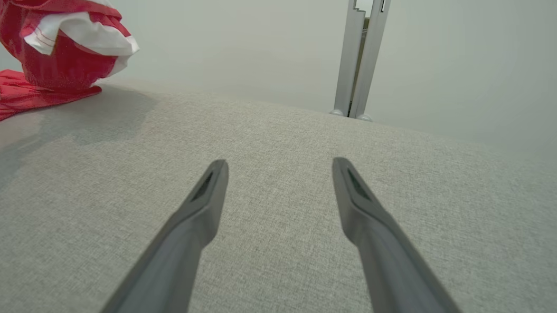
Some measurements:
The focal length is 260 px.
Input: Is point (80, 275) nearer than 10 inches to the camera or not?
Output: yes
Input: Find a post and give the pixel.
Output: (362, 37)
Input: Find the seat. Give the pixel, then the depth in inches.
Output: I can't see the seat here.
